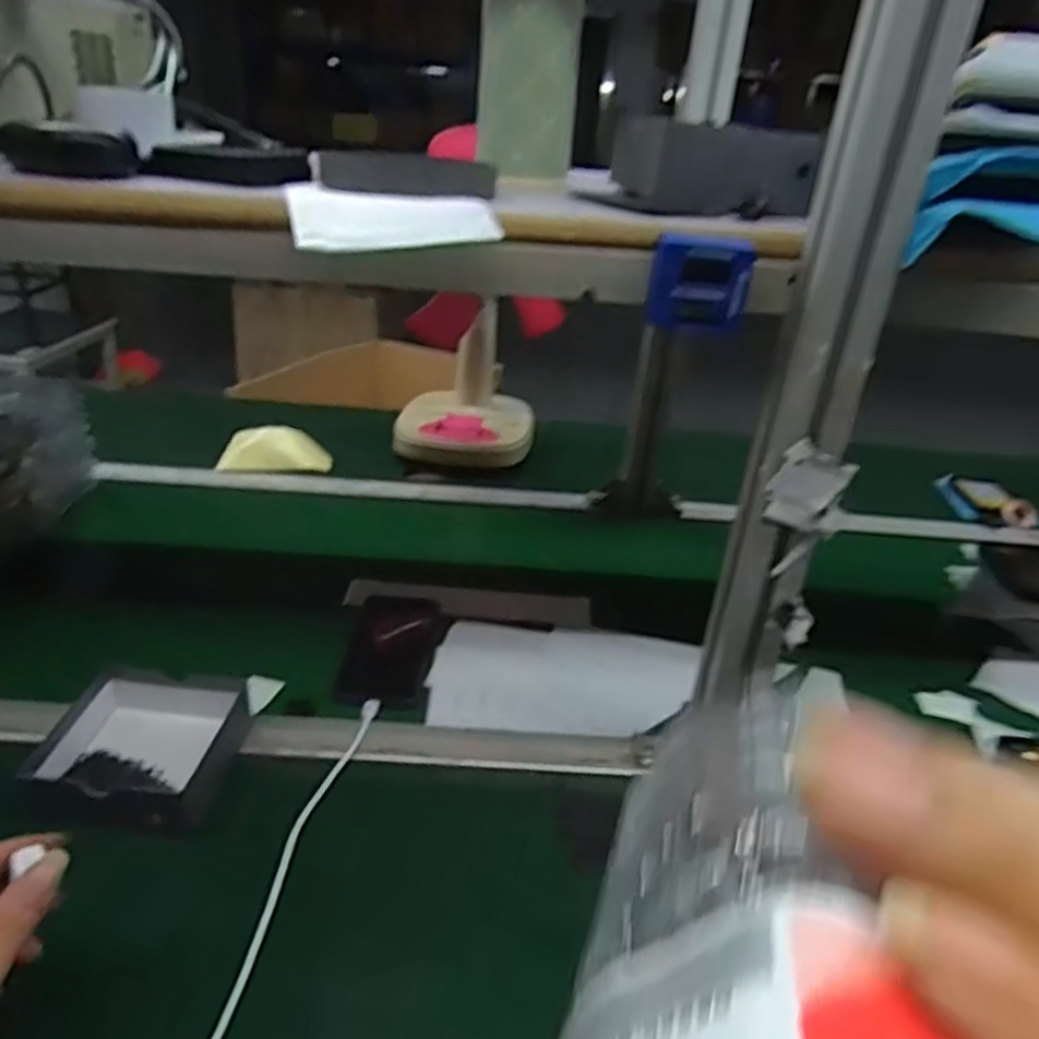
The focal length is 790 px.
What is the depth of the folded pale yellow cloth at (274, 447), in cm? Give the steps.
Opposite edges: (219, 458), (333, 460)
Real size across the view ≈ 15.2 cm
Size in pixels = √((333 − 219)² + (460 − 458)²) = 114 px
Depth = focal length × real size ÷ size in pixels = 790 × 15.2 ÷ 114 = 105.3 cm
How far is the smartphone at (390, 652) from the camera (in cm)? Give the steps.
Opposite edges: (398, 597), (360, 705)
Real size across the view ≈ 10.3 cm
Size in pixels = √((398 − 360)² + (705 − 597)²) = 114 px
Depth = focal length × real size ÷ size in pixels = 790 × 10.3 ÷ 114 = 71.4 cm
